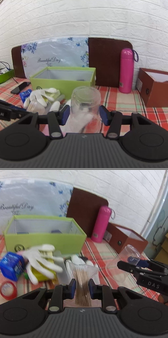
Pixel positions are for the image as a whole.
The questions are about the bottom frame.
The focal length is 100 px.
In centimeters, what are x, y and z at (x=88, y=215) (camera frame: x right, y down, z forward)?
(2.5, -19.7, 46.5)

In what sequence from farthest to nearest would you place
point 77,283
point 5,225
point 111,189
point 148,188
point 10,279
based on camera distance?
point 148,188 → point 111,189 → point 5,225 → point 10,279 → point 77,283

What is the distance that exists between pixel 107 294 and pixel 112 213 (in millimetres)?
554

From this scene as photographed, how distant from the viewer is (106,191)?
0.424 metres

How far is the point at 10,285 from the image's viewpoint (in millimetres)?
186

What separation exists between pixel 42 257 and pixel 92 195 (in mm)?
368

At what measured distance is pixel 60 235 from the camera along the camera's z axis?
0.290m

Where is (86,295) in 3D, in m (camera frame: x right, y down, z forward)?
(0.004, 0.062, 0.135)

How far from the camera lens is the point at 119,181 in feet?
1.310

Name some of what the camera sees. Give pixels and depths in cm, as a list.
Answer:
- open green cardboard box [47,239]: 28.0 cm

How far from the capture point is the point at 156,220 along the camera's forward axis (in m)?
0.711

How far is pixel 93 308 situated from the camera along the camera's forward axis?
0.060 m

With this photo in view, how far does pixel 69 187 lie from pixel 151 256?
53.36 inches

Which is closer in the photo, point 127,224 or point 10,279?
point 10,279

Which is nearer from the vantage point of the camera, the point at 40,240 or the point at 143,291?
the point at 40,240

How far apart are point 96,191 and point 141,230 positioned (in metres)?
0.569

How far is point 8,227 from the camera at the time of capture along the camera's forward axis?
0.232 m

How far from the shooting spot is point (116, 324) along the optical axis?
43 mm
